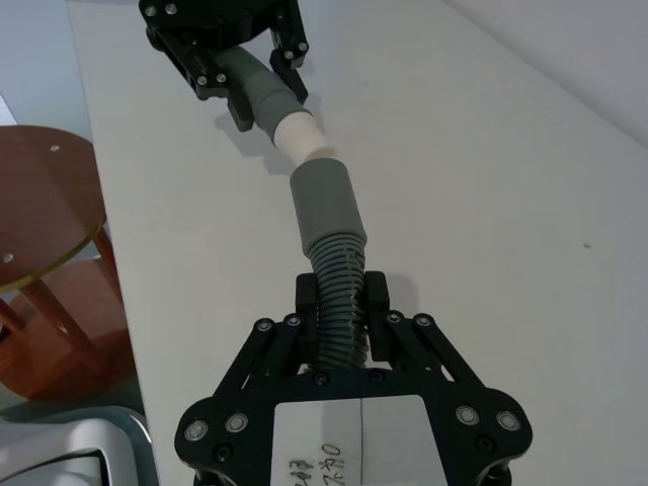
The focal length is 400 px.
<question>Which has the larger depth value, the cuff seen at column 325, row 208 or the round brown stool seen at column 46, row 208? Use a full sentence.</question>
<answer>Of the two, the cuff seen at column 325, row 208 and the round brown stool seen at column 46, row 208, the farther is the round brown stool.</answer>
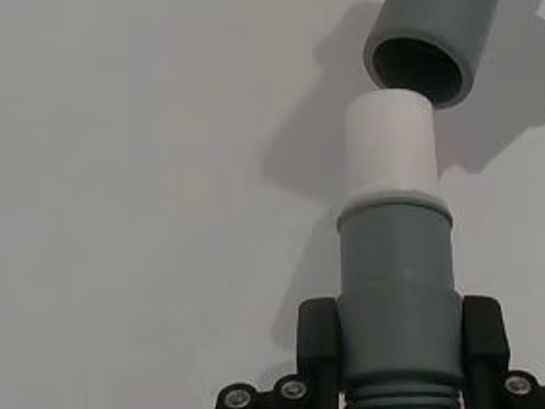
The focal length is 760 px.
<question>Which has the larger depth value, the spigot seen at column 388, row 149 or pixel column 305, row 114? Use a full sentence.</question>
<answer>Of the two, the spigot seen at column 388, row 149 and pixel column 305, row 114, the farther is pixel column 305, row 114.</answer>
